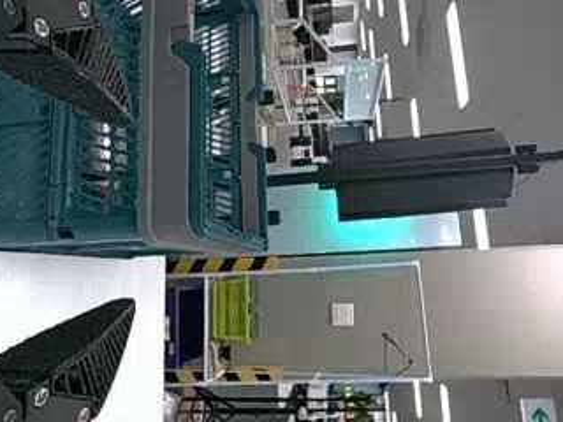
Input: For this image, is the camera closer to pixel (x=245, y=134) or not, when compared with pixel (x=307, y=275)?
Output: yes
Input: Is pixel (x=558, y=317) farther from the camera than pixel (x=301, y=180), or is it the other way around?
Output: pixel (x=558, y=317)
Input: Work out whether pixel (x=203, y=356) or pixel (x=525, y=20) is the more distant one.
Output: pixel (x=525, y=20)
